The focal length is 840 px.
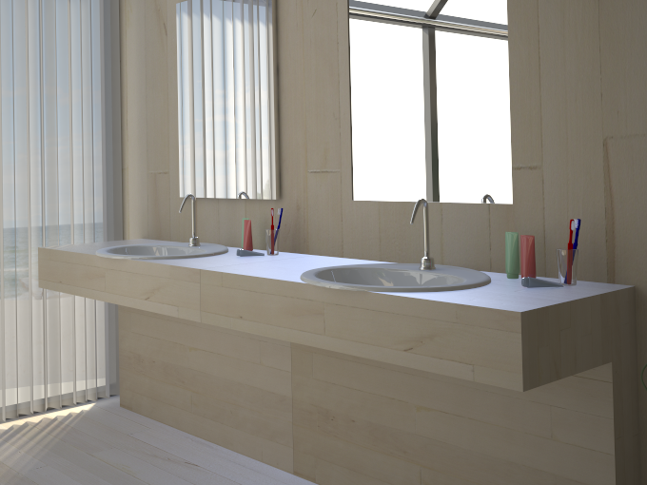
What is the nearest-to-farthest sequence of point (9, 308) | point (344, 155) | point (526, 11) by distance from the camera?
point (526, 11) < point (344, 155) < point (9, 308)

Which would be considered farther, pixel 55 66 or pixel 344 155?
pixel 55 66

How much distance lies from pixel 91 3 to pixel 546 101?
2378mm

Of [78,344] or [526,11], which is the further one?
[78,344]

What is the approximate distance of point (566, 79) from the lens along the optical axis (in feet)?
7.79

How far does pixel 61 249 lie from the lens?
352cm

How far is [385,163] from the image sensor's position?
9.45ft

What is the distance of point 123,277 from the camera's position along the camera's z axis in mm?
3143

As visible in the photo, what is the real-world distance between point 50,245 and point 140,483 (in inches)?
49.8

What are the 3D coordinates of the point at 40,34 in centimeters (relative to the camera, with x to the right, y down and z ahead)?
(-128, -93, 366)

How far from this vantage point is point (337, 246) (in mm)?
3076

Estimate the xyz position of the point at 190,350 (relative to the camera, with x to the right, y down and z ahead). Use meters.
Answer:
(-0.55, 0.45, 3.55)

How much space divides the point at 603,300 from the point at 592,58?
66 centimetres

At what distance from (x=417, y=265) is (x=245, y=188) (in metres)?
0.97

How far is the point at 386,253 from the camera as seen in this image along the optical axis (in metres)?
2.91

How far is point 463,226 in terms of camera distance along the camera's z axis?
2.67 m

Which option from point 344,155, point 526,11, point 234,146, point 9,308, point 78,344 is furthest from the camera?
point 78,344

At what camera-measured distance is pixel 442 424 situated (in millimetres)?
2627

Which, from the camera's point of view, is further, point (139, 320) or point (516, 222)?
point (139, 320)

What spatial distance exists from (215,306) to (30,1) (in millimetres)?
1847

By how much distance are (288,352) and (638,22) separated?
1626 mm

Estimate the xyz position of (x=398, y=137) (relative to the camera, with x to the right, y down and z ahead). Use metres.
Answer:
(0.25, -0.35, 2.83)

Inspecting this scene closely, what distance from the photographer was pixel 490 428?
8.22 ft
